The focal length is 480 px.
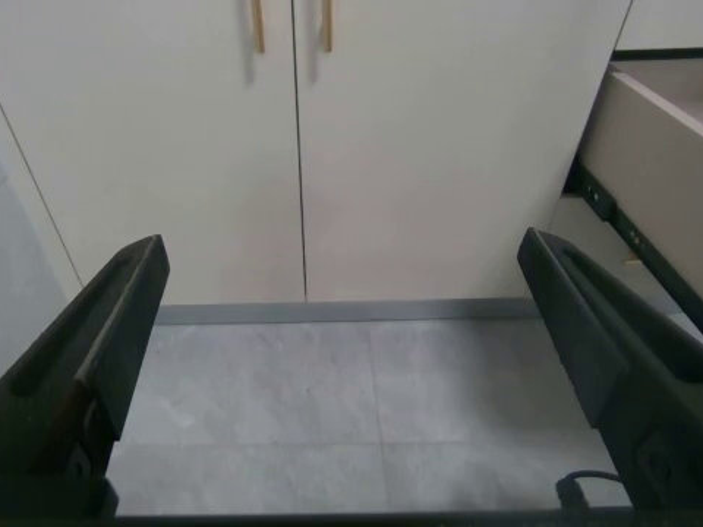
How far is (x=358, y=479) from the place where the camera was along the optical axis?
73.3 cm

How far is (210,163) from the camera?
671 millimetres

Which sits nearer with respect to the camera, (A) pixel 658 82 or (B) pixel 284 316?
(A) pixel 658 82

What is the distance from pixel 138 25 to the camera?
543 millimetres

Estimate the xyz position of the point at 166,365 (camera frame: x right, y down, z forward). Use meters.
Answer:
(-0.358, 0.197, 0.882)

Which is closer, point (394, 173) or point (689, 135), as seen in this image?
point (689, 135)

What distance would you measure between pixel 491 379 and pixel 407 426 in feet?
0.624

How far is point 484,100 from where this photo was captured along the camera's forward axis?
2.120 ft

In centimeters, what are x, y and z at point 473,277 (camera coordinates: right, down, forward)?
(21.3, 2.5, 86.1)

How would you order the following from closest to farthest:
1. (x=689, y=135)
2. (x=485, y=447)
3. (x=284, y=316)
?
1. (x=689, y=135)
2. (x=485, y=447)
3. (x=284, y=316)

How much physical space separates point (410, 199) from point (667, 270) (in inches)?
13.27

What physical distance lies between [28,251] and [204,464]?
0.436m

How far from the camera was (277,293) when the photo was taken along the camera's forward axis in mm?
849

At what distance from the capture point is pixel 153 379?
0.852 metres

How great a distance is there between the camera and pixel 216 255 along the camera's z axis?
78.2 centimetres

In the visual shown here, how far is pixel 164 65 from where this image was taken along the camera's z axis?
57.5 cm

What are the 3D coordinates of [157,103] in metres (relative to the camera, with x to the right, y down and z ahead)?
(-0.256, -0.211, 0.605)

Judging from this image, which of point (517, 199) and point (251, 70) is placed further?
point (517, 199)

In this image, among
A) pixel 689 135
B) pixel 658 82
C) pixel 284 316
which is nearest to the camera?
pixel 689 135

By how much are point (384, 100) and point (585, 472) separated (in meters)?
0.636

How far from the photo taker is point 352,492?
717 millimetres

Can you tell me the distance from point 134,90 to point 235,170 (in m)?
0.169

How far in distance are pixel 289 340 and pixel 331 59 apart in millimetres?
551
